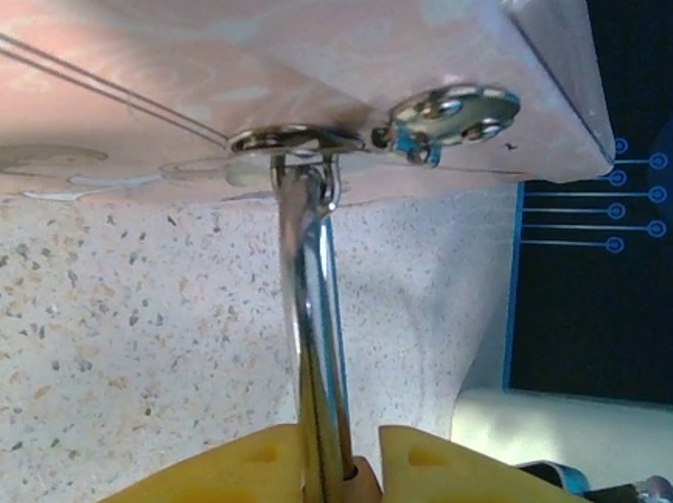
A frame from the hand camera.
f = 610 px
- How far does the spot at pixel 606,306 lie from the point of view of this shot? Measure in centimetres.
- around 62 cm
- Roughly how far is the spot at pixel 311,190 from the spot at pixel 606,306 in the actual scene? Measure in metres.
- around 0.63 m
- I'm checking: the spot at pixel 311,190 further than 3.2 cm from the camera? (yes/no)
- yes
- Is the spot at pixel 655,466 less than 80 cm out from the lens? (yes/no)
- yes
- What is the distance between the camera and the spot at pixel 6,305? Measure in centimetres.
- around 13 cm
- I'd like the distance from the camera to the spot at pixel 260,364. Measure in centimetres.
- around 22 cm
